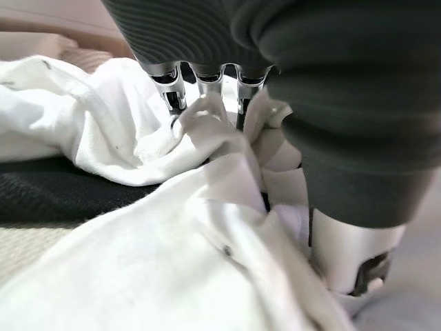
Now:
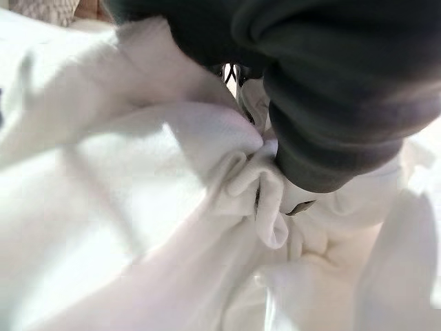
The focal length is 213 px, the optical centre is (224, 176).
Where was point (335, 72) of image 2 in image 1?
on the gripper
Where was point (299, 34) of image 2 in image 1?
on the gripper
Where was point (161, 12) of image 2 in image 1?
moved
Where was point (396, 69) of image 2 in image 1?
on the gripper
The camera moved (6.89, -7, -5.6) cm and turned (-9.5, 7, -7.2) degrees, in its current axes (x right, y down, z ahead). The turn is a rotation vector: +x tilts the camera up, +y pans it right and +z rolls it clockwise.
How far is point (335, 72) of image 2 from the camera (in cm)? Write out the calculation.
In image 1: it moves with the camera, so can't triangulate
Depth ≈ 4.2 cm
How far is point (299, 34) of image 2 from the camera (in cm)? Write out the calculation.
In image 1: it moves with the camera, so can't triangulate
Depth ≈ 4.0 cm
